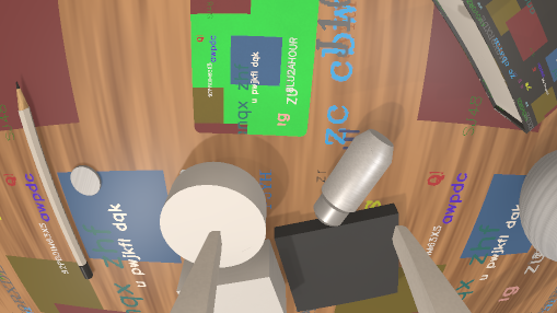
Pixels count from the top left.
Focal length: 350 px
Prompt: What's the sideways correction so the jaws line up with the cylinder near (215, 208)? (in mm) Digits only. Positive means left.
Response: +35

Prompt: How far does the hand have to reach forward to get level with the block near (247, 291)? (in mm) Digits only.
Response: 57

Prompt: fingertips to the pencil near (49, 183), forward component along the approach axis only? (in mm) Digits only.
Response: 82

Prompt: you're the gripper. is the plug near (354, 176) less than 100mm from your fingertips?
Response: yes

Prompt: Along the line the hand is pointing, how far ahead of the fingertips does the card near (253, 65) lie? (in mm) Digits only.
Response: 85

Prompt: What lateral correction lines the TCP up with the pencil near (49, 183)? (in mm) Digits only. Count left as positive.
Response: +136

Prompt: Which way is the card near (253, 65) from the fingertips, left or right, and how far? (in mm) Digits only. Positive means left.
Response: +17

